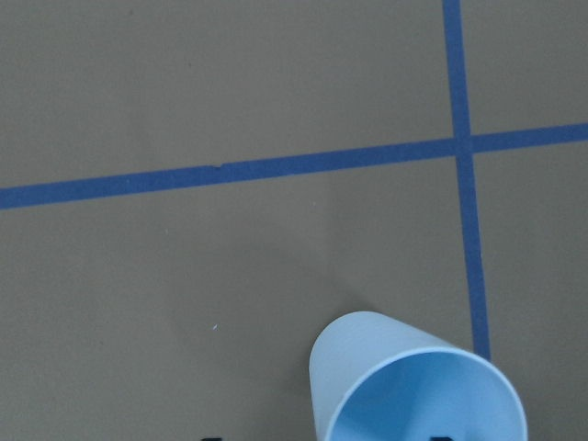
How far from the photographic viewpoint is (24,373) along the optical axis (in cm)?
21.4

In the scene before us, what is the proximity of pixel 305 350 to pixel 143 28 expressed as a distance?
0.609 ft

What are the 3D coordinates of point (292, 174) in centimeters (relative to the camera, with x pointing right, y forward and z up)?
(-0.1, 22.5, 2.5)

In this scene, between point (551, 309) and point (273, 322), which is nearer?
point (273, 322)

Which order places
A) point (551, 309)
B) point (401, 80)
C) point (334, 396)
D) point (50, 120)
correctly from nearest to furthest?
1. point (334, 396)
2. point (50, 120)
3. point (401, 80)
4. point (551, 309)

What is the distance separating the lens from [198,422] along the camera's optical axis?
0.229 meters

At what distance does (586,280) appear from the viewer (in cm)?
25.5

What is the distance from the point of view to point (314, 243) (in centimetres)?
23.0

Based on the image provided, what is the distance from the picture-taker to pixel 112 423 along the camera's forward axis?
22.3cm

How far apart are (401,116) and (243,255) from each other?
0.113 m

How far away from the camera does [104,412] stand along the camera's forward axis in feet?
0.727

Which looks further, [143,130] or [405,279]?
[405,279]

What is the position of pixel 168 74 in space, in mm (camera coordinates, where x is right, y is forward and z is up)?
(-62, 212, 73)

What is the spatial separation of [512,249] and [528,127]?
0.070 meters

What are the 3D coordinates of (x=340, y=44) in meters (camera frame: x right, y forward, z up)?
(0.024, 0.223, 0.093)

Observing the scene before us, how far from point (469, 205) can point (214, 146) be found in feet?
0.474

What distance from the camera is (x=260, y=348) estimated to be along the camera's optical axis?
0.230m

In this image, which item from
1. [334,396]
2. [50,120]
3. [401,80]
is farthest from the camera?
[401,80]

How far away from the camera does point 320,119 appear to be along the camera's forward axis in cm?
22.5

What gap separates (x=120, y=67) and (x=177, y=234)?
8.7cm

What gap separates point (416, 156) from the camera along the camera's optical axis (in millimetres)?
234

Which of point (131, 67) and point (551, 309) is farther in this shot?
point (551, 309)

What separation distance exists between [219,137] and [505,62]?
0.164 metres
